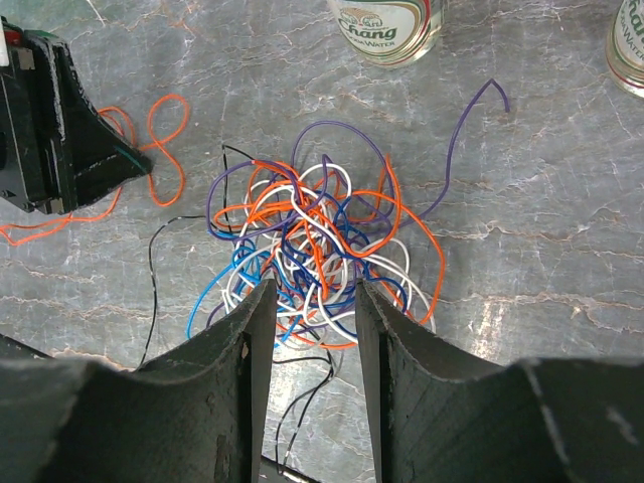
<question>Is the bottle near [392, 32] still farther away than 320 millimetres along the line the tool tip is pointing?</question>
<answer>nope</answer>
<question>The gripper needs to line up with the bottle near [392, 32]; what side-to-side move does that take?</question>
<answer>right: 42 millimetres</answer>
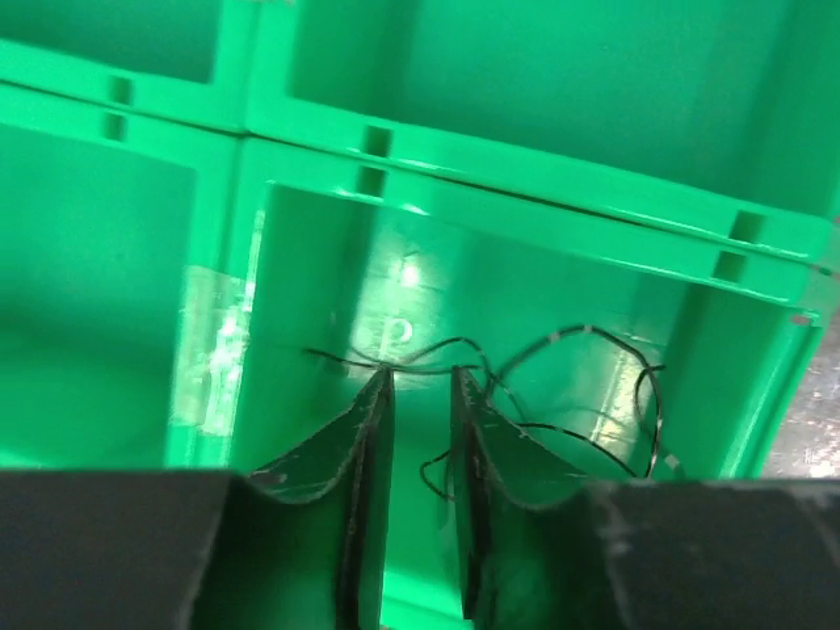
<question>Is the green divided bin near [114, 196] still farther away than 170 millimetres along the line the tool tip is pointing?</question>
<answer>nope</answer>
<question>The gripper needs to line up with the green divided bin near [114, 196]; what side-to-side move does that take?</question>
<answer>left: 133 millimetres</answer>
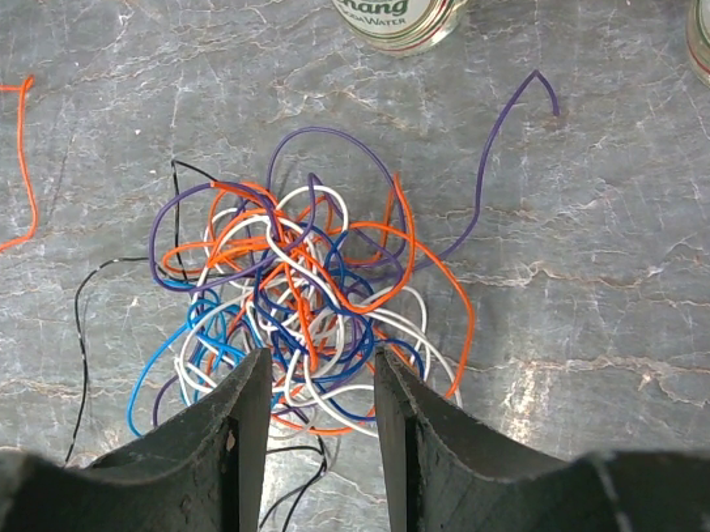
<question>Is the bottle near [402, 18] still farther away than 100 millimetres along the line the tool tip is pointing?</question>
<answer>yep</answer>
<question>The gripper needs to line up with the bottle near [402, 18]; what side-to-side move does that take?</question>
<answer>right: 34 millimetres</answer>
